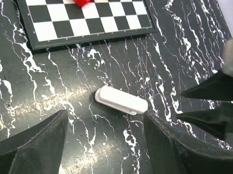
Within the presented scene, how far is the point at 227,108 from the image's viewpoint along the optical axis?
0.714 feet

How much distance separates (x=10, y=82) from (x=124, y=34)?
26.4cm

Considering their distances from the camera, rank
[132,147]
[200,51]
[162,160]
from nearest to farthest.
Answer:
[162,160], [132,147], [200,51]

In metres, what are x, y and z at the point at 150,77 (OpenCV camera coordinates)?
(0.086, -0.024, 0.476)

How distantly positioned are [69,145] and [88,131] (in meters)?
0.045

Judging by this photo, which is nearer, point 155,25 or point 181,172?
point 181,172

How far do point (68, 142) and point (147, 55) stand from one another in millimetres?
289

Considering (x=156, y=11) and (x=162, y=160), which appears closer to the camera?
(x=162, y=160)

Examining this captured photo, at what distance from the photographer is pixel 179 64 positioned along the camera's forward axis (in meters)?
0.538

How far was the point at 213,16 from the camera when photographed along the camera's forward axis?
26.82 inches

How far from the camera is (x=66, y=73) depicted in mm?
370

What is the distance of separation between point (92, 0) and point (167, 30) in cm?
24.1

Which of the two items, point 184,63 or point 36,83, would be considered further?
point 184,63

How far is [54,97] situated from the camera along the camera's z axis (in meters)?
0.348

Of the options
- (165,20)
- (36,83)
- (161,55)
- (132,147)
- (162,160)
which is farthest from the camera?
(165,20)

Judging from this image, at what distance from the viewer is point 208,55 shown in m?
0.614

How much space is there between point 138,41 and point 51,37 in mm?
224

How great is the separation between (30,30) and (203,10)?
1.912 feet

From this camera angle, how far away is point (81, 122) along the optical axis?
364 millimetres

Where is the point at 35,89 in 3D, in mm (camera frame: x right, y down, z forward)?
(-148, 5, 333)

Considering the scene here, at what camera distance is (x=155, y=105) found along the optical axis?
0.464 metres

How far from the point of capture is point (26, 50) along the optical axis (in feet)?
1.119

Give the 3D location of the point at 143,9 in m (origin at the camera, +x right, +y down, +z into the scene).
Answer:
(0.070, -0.199, 0.486)
